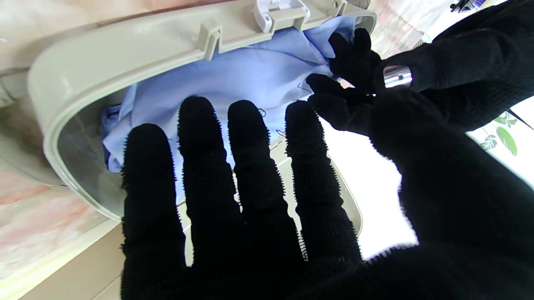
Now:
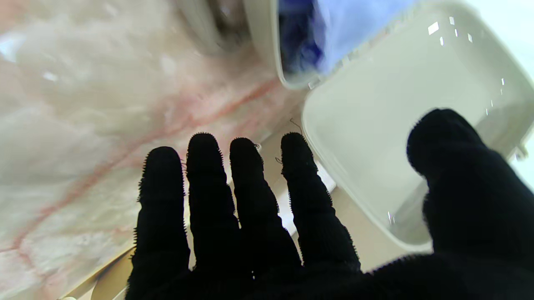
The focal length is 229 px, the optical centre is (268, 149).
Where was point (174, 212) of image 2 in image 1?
on the gripper
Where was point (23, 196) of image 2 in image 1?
out of view
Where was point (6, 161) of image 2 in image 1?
out of view
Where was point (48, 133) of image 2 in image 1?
out of view
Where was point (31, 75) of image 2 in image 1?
out of view
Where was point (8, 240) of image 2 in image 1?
out of view
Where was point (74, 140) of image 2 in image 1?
out of view
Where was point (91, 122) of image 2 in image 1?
out of view
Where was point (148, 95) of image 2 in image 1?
out of view
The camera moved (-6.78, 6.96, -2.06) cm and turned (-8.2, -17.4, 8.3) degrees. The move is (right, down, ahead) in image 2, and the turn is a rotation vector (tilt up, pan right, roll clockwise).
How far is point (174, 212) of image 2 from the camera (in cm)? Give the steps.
In image 1: it moves with the camera, so can't triangulate
Depth by eye: about 10.0 cm
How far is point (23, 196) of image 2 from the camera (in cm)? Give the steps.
In image 1: out of view, so can't triangulate
Depth by eye: about 19.3 cm
